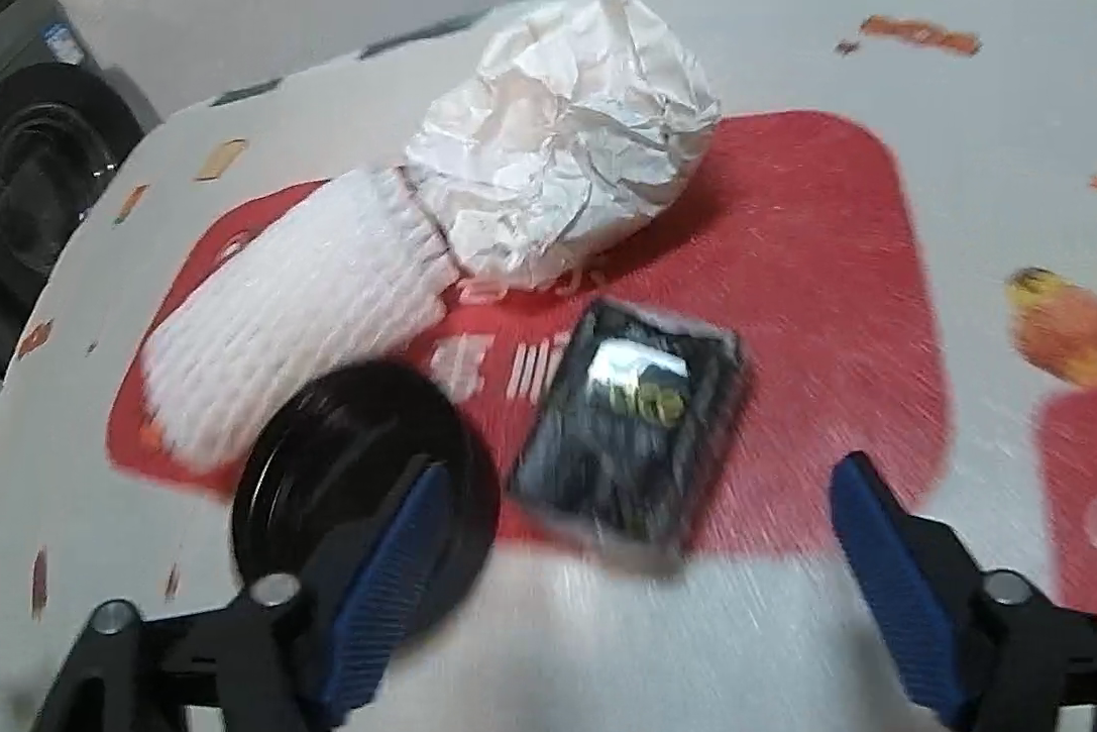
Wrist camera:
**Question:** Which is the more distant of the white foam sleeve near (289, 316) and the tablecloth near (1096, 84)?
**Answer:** the tablecloth

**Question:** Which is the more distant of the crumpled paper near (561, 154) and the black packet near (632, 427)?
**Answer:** the crumpled paper

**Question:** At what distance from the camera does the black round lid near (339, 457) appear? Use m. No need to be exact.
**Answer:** Its depth is about 0.19 meters.

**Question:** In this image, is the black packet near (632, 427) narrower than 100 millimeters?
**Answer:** yes

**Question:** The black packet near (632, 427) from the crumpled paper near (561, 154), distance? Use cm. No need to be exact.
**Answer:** Around 11 centimeters, point to point.

